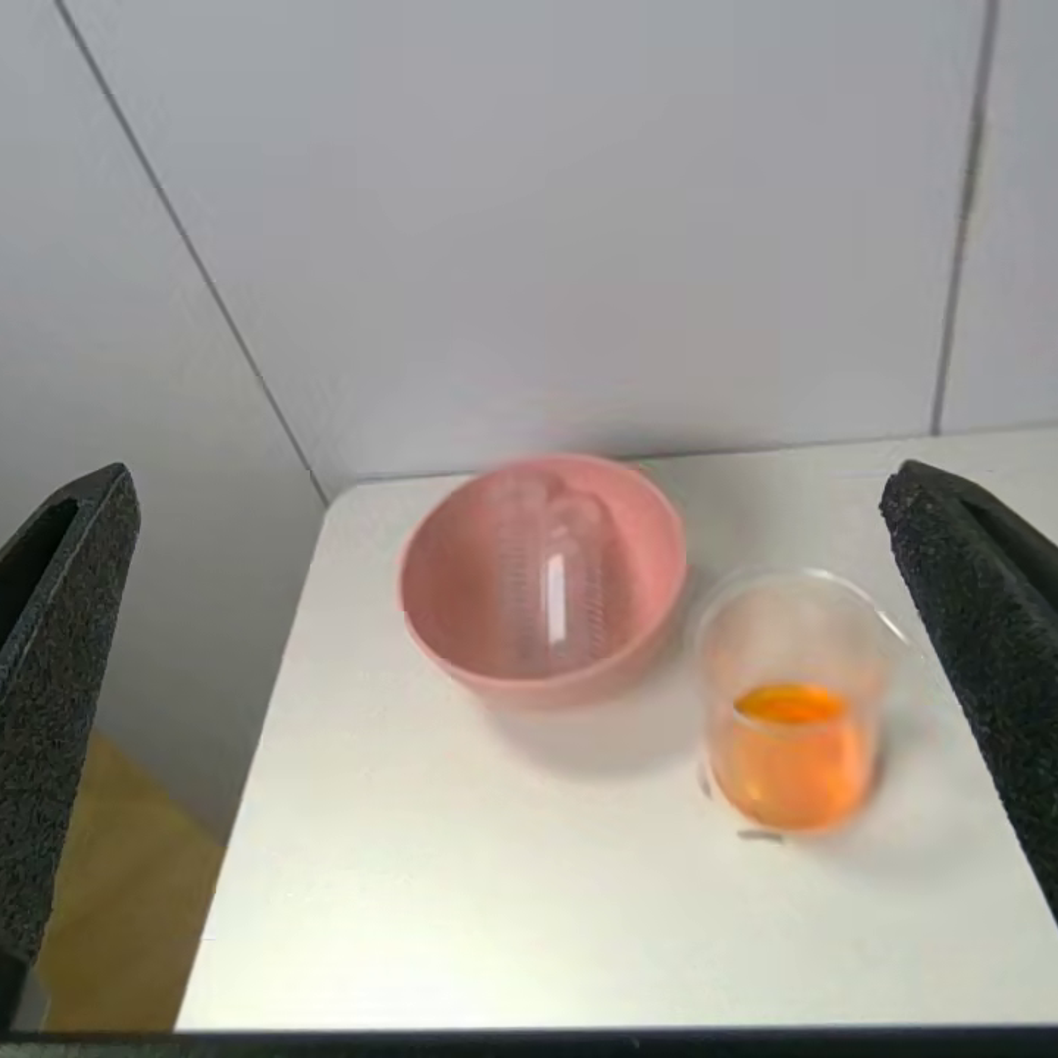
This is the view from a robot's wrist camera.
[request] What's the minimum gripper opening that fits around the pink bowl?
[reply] 15 cm
